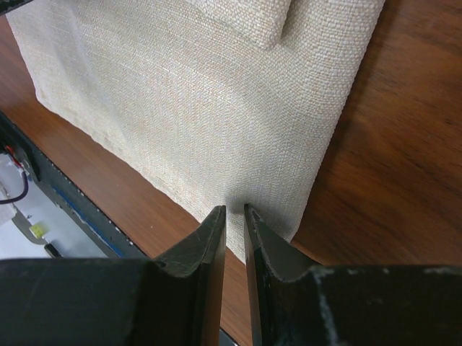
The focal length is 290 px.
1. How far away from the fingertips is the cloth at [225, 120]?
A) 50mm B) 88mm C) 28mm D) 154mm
A) 50mm
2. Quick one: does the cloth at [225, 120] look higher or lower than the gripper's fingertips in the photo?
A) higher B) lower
A) higher
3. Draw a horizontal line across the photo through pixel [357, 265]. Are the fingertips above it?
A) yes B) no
A) yes
